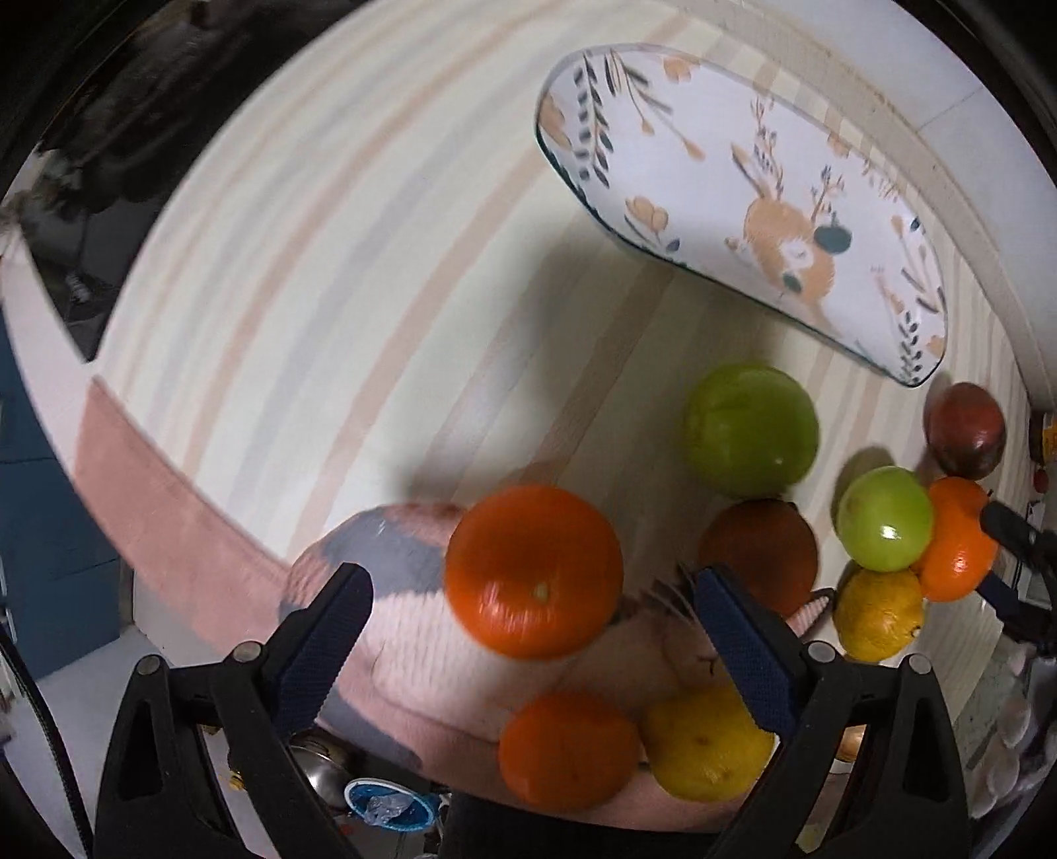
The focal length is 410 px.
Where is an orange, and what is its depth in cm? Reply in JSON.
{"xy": [534, 572], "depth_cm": 11.8}
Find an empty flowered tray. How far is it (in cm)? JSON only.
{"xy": [740, 199], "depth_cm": 15.1}
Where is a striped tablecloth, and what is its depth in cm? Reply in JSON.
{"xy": [370, 278], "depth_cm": 15.1}
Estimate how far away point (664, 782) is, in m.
0.13
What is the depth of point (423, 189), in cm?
15.1
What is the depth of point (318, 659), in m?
0.07
